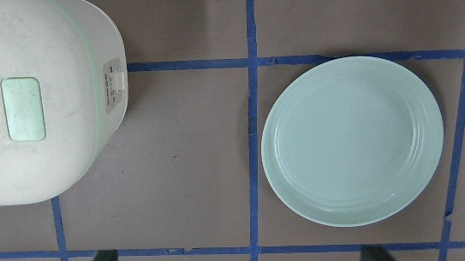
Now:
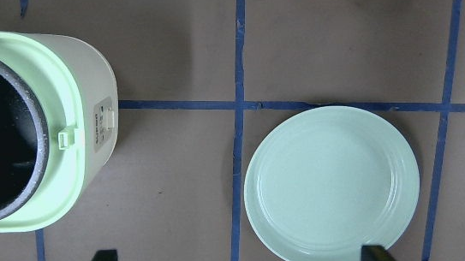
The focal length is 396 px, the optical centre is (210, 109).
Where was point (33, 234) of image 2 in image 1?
[48, 203]
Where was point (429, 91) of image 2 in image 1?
[452, 38]
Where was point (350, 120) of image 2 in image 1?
[370, 71]
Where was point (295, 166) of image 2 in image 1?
[313, 122]
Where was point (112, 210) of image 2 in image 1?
[127, 177]
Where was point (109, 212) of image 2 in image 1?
[124, 179]
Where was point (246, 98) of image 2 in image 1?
[259, 55]
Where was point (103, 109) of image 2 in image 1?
[112, 69]
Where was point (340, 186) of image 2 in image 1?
[360, 141]
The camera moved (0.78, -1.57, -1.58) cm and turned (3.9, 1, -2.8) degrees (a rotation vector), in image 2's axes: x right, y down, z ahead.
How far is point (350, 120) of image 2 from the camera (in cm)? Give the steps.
Match in image 1: (370, 71)
Lens distortion: small
With the camera's turn undone = (370, 71) rotated by (-3.9, -1, 2.8) degrees = (362, 106)
Parallax in y = 106 - 120 = -14 px
Pixels from centre = 106 - 109 = -3 px
Depth = (focal length × move down - pixels from centre × move ahead) / parallax = (396 × (-1.57) - (-3) × (-1.58)) / (-14) = (-621.72 - 4.74) / (-14) = -626.46 / (-14) = 44.7 cm
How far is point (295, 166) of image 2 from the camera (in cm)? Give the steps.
Match in image 1: (313, 122)
Lens distortion: small
With the camera's turn undone = (313, 122) rotated by (-3.9, -1, 2.8) degrees = (305, 154)
Parallax in y = 154 - 166 = -12 px
Pixels from centre = 154 - 109 = 45 px
Depth = (focal length × move down - pixels from centre × move ahead) / parallax = (396 × (-1.57) - 45 × (-1.58)) / (-12) = (-621.72 - (-71.1)) / (-12) = -550.62 / (-12) = 45.9 cm
